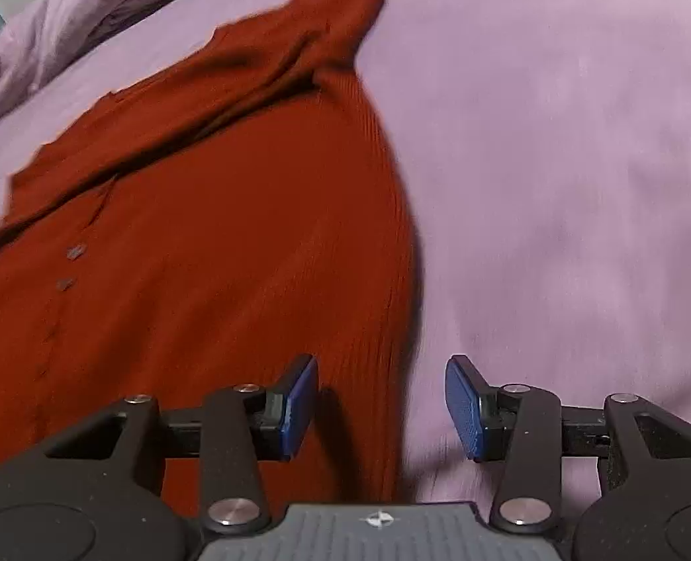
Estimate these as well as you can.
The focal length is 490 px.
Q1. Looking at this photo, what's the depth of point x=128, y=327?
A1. 25.4 cm

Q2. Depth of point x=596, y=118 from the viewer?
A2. 21.0 cm

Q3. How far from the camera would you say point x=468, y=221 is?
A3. 20.7 cm

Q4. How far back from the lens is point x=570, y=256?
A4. 17.9 cm

